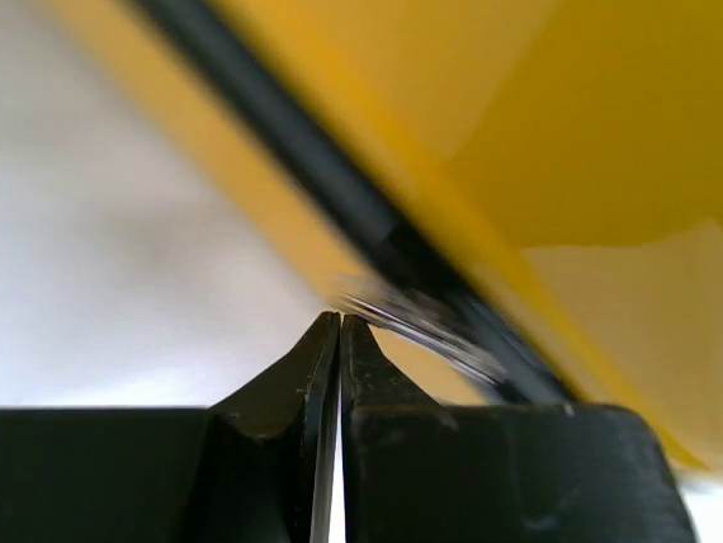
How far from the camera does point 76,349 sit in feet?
0.671

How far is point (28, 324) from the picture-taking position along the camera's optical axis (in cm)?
19.9

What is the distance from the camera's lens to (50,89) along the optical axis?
0.211 meters

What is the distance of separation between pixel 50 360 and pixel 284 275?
0.342 ft

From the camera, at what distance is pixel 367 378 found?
93mm

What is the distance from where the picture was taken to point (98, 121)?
0.216m

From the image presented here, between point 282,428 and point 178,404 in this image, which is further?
point 178,404

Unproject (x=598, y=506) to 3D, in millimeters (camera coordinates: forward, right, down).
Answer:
(30, 14, 14)

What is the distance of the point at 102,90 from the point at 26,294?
3.71 inches

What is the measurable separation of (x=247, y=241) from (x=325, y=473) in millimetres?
149

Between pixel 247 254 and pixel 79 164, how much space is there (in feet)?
0.266

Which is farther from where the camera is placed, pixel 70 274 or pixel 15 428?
pixel 70 274

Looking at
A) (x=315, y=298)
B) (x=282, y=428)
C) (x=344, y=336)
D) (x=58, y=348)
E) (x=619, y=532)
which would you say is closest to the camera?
(x=619, y=532)

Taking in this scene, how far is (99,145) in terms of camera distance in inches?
8.49

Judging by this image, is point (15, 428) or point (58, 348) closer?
point (15, 428)

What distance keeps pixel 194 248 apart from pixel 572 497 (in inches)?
8.53

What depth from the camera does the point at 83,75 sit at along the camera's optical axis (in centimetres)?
21.6

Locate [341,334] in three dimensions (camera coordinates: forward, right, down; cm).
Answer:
(13.8, -0.5, 1.7)

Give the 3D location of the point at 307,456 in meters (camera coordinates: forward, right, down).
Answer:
(0.079, -0.009, 0.029)

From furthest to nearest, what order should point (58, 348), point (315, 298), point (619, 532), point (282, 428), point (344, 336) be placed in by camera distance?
point (315, 298) > point (58, 348) > point (344, 336) > point (282, 428) > point (619, 532)

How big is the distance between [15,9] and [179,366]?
0.169 metres

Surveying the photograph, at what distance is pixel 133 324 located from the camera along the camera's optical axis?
214 mm

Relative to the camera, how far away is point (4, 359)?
0.195 meters
